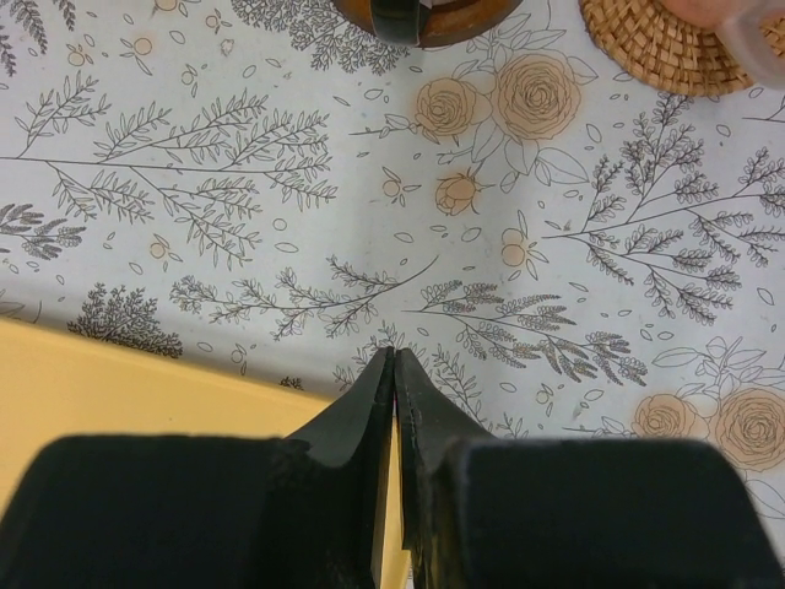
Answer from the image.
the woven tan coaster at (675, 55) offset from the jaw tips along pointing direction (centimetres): 13
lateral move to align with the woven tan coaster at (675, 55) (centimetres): 12 right
